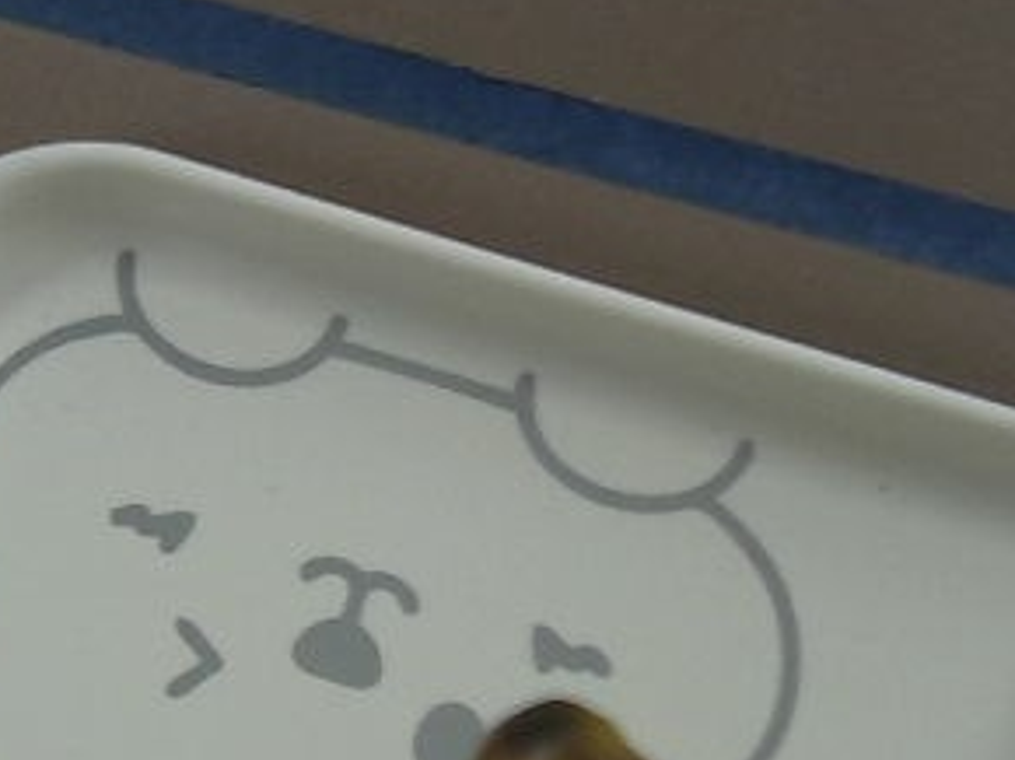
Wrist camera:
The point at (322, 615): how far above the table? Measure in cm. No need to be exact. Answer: Its height is 0 cm.
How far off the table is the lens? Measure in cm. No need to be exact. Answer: The camera is at 21 cm.
